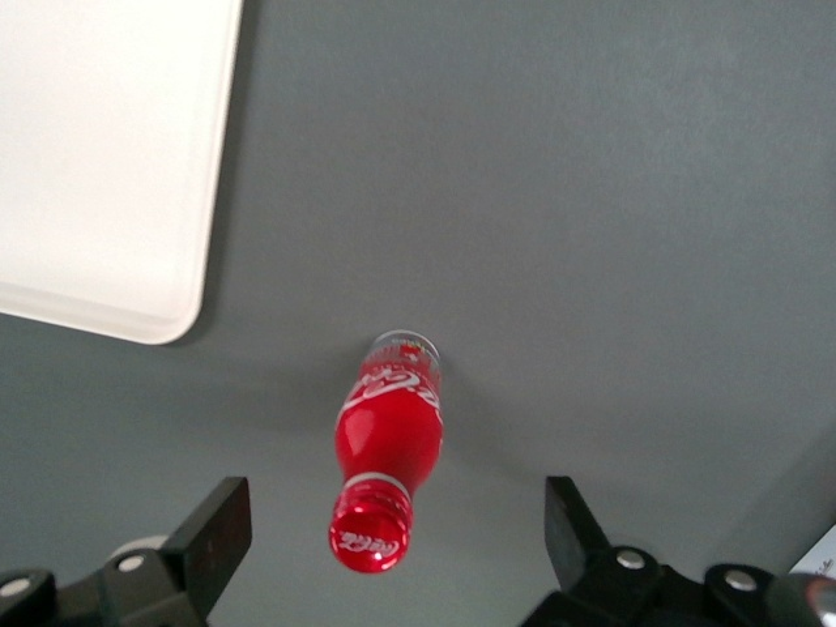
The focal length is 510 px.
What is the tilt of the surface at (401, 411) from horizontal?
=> 69°
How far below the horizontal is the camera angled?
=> 78°
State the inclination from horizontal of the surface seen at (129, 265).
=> 0°
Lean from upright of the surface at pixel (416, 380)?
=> 1°
